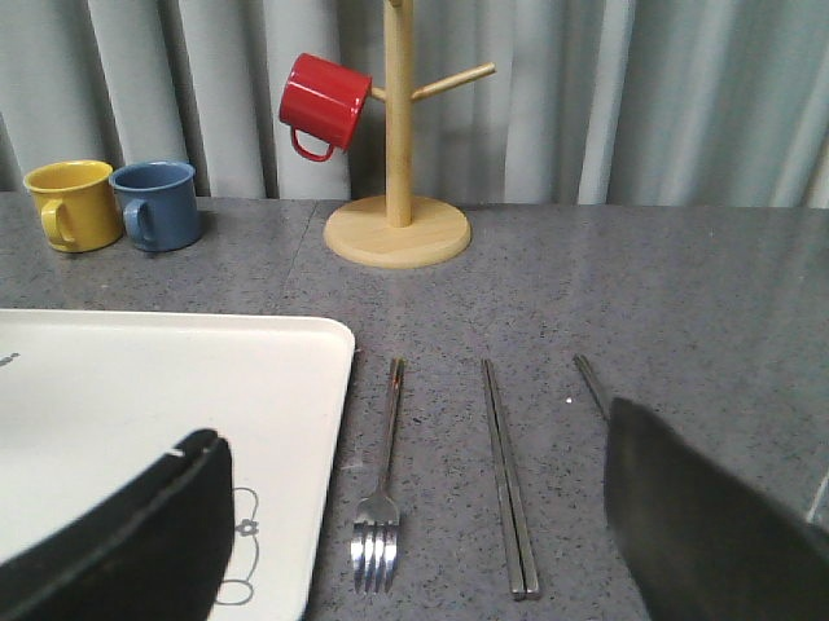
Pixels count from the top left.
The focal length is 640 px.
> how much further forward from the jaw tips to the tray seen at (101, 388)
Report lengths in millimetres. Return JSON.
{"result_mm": 286}
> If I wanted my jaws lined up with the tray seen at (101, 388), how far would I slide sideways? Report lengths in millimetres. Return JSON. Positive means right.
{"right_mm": -214}
